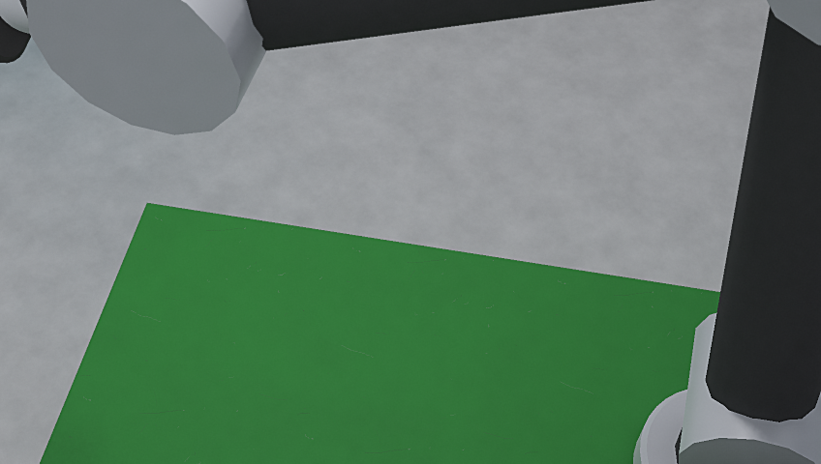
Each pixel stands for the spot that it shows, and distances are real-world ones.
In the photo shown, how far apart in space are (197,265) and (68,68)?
46.7 cm

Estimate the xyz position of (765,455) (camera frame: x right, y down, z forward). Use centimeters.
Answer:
(21.7, 13.7, 63.4)

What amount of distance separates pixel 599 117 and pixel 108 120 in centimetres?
89.5

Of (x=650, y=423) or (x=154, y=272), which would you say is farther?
(x=154, y=272)

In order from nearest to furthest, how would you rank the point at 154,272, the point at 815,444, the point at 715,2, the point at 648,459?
the point at 815,444
the point at 648,459
the point at 154,272
the point at 715,2

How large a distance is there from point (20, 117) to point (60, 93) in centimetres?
8.5

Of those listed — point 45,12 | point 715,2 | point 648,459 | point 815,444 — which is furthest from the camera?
point 715,2

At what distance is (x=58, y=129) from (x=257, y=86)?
1.195ft

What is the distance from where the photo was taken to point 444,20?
404mm

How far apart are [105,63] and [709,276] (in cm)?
143.4

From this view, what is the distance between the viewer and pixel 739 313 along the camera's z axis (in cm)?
56.7

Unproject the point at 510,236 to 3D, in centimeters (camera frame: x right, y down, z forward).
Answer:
(16.9, 0.7, 174.6)

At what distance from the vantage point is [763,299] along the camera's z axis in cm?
54.0

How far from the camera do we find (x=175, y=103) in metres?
0.43

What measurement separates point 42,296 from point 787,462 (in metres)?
1.31

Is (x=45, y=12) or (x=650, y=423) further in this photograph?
(x=650, y=423)

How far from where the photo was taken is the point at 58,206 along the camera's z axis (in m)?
1.77

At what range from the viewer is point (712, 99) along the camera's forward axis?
1.94m

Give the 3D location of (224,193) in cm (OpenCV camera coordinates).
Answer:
(-32.1, -6.6, 178.8)

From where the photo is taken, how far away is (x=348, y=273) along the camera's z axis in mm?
880

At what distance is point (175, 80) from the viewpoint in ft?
1.36

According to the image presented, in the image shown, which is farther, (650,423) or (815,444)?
(650,423)

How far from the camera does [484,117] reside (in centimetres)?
190.2
